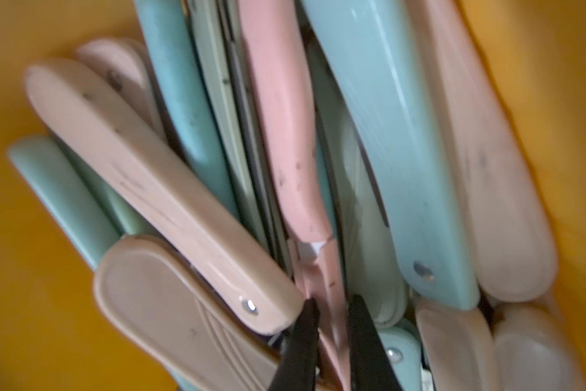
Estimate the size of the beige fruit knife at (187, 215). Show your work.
Real size ~ 9.1 cm
Opposite edges: (37, 64), (292, 321)
Size in the image = sqrt((292 - 37)**2 + (321 - 64)**2) = 362 px
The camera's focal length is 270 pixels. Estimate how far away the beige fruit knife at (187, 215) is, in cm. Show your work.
Depth = focal length * real size / size in the image = 270 * 9.1 / 362 = 6.8 cm
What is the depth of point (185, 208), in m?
0.069
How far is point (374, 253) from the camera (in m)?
0.085
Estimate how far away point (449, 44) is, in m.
0.061
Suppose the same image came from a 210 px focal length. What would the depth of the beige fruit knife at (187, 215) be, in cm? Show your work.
Depth = focal length * real size / size in the image = 210 * 9.1 / 362 = 5.3 cm
